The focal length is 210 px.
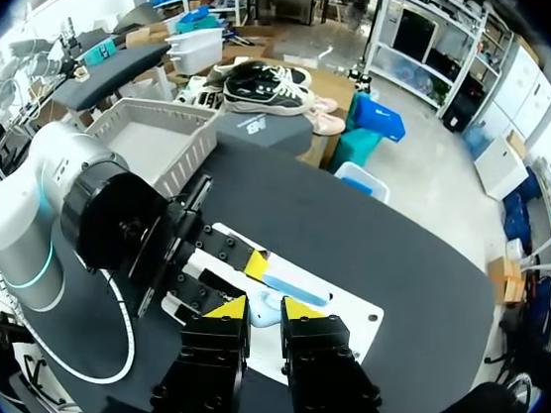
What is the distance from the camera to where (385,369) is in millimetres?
216

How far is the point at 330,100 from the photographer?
2.724 ft

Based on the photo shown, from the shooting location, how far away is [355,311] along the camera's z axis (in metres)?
0.26

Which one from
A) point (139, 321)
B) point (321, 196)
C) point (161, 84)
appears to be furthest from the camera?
point (161, 84)

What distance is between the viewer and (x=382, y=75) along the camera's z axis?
91.75 inches

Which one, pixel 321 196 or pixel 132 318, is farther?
pixel 321 196

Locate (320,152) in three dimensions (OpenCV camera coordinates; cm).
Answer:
(21.5, -26.0, 95.7)

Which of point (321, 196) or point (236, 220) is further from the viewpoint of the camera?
point (321, 196)

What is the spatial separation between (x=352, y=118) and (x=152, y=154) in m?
1.14

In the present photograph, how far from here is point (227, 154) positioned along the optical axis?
395mm

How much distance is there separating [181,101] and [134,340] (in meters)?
0.87

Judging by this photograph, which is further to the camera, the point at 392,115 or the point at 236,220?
the point at 392,115

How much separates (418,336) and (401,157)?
164.3 centimetres

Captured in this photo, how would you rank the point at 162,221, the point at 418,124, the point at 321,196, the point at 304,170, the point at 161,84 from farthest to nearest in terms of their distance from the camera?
the point at 418,124 > the point at 161,84 > the point at 304,170 > the point at 321,196 > the point at 162,221

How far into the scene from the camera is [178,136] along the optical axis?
42.0 cm

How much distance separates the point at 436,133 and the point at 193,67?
2.55m

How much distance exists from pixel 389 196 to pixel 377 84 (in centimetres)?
180.0

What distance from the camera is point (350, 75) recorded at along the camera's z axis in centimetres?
125.1

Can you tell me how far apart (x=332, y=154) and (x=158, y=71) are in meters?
1.23

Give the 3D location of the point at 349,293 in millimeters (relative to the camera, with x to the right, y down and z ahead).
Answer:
(108, 125, 271)

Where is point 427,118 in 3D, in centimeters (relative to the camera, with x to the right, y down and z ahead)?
(189.6, -112.6, 192.7)

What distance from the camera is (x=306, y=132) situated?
0.65 meters

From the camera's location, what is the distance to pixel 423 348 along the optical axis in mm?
228
